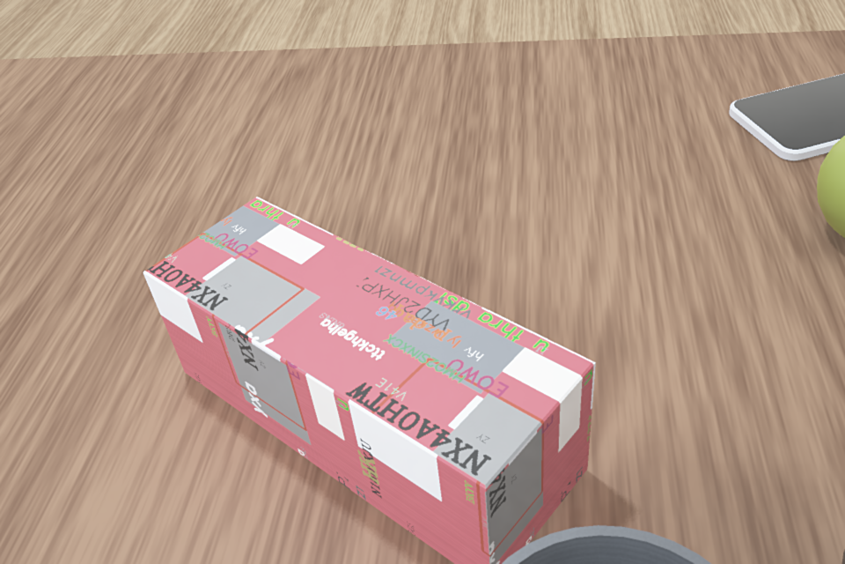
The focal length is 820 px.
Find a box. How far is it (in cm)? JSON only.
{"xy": [382, 379], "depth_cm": 31.7}
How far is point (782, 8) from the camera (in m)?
2.19
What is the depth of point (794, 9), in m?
2.18
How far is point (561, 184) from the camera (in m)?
0.52
